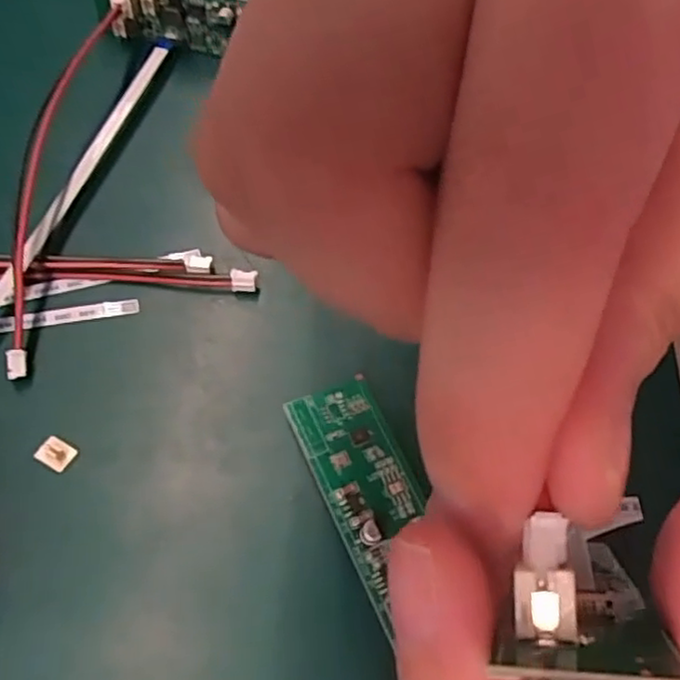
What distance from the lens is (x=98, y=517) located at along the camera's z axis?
0.164 m

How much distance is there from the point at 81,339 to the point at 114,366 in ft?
0.041

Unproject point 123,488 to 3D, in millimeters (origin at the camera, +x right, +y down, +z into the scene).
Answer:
(-50, 35, 167)

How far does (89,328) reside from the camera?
0.609 feet

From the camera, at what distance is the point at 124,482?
16.8cm

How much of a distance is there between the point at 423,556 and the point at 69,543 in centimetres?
12.2

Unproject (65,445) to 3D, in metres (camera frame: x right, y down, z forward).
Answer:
(-0.064, 0.025, 0.170)

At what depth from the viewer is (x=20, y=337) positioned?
184 mm

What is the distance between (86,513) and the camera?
164 mm

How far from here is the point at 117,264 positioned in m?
0.191

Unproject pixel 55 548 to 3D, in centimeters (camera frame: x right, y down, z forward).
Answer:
(-6.2, 4.6, 16.0)

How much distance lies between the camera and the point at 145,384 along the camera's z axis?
0.586 feet

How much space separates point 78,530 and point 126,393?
0.034m

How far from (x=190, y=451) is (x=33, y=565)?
0.040 metres

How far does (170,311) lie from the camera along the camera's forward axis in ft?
0.622

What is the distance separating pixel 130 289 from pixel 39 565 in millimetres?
72

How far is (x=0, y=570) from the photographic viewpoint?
0.517ft

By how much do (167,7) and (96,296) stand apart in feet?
0.336

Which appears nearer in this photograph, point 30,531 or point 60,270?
point 30,531
